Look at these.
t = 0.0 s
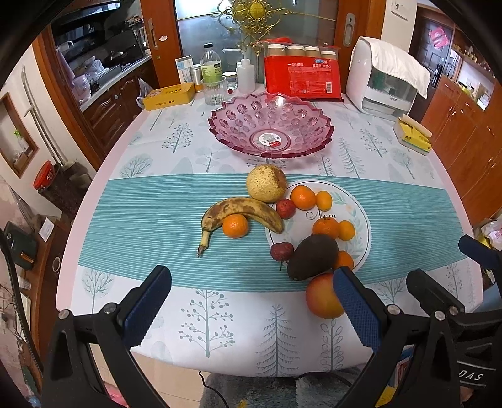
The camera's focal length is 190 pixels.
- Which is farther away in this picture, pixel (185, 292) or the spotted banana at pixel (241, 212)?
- the spotted banana at pixel (241, 212)
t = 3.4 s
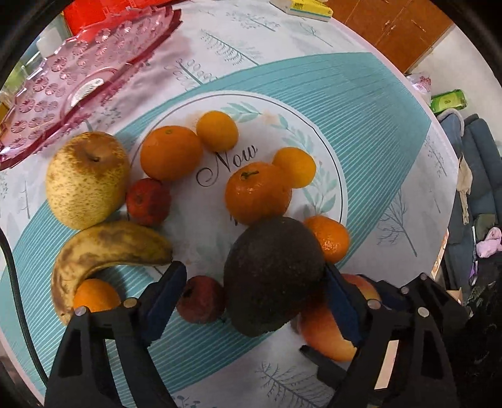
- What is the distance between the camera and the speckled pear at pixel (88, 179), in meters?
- 0.081 m
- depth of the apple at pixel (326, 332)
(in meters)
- 0.090 m
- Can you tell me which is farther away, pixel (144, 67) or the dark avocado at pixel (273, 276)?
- pixel (144, 67)
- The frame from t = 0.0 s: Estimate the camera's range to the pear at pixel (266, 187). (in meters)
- 0.301 m
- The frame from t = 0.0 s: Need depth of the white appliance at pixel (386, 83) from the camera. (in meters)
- 0.420 m
